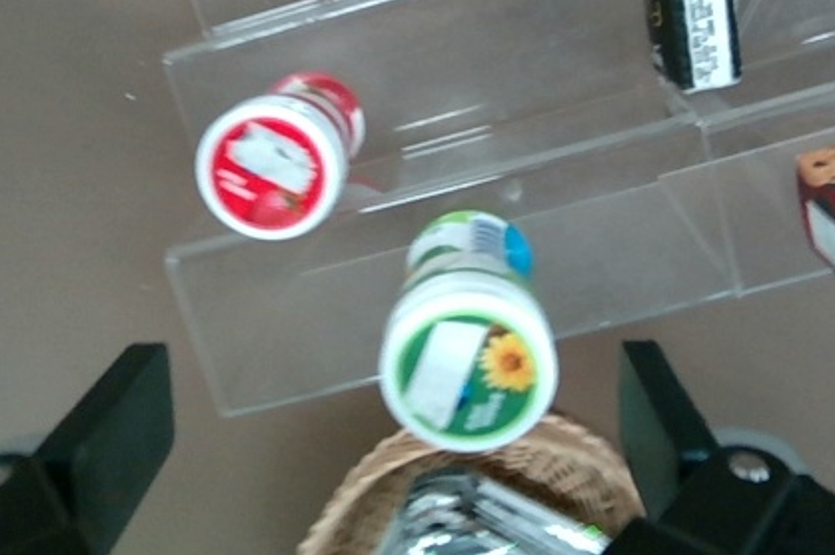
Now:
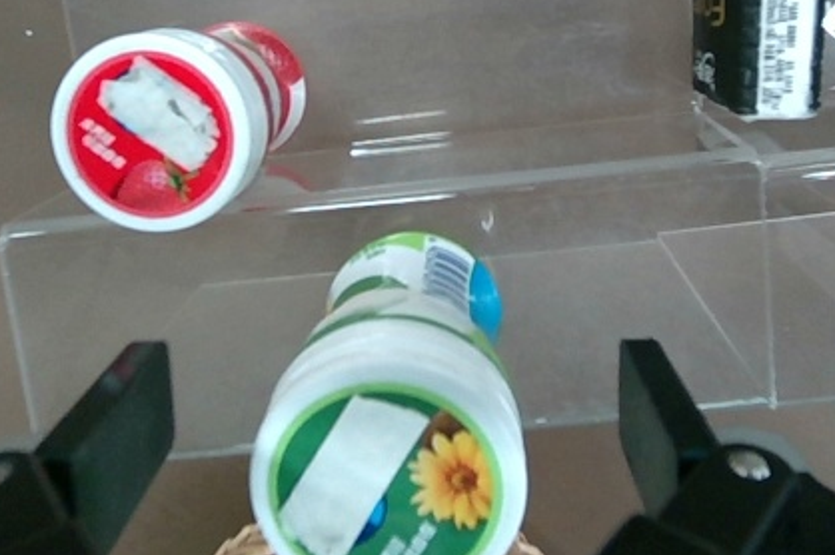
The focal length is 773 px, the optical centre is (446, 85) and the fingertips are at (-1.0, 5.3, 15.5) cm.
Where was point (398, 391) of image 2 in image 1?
[464, 314]
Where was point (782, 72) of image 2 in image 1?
[708, 55]
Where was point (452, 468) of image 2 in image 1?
[504, 356]
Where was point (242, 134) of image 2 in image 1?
[331, 163]
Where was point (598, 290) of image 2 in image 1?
[600, 230]
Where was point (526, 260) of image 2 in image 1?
[544, 217]
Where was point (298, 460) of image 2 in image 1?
[410, 366]
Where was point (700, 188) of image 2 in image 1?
[661, 148]
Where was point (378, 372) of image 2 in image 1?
[450, 305]
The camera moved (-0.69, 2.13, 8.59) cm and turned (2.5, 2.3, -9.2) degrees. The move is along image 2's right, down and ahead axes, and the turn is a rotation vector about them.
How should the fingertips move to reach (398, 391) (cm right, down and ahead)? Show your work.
Match in image 1: (464, 314)
Lens distortion: small
Corrected for the turn = (464, 314) rotated by (-2.5, -2.3, 9.2) degrees = (393, 349)
Shift in y = 349 - 391 = -42 px
Pixels from centre = 349 - 85 = 264 px
Depth = (focal length * move down - pixels from centre * move ahead) / shift = (773 * 2.13 - 264 * 8.59) / (-42) = (1646.49 - 2267.76) / (-42) = -621.27 / (-42) = 14.8 cm
Right of the camera = (x - centre x) * depth / focal length = (398 - 446) * 14.8 / 773 = -0.9 cm
Down from the camera = (y - centre y) * depth / focal length = (391 - 85) * 14.8 / 773 = 5.9 cm
Offset = (right, down, depth) - fingertips = (-0.9, 5.9, 14.8) - (-1.0, 5.3, 15.5) = (0.1, 0.6, -0.7) cm
If I closed now, would that point be between the fingertips? yes
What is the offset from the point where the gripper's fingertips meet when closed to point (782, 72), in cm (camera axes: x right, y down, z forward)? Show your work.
Match in image 1: (708, 55)
Lens distortion: small
Corrected for the turn = (708, 55) rotated by (-2.5, -2.3, 9.2) degrees = (673, 128)
Shift in x = 673 - 782 = -109 px
Pixels from centre = 673 - 446 = 227 px
Depth = (focal length * move right - pixels from centre * move ahead) / shift = (773 * (-0.69) - 227 * 8.59) / (-109) = (-533.37 - 1949.93) / (-109) = -2483.3 / (-109) = 22.8 cm
Right of the camera = (x - centre x) * depth / focal length = (782 - 446) * 22.8 / 773 = 9.9 cm
Down from the camera = (y - centre y) * depth / focal length = (72 - 85) * 22.8 / 773 = -0.4 cm
Offset = (right, down, depth) - fingertips = (9.9, -0.4, 22.8) - (-1.0, 5.3, 15.5) = (10.9, -5.7, 7.3) cm
If I closed now, would that point be between the fingertips? no
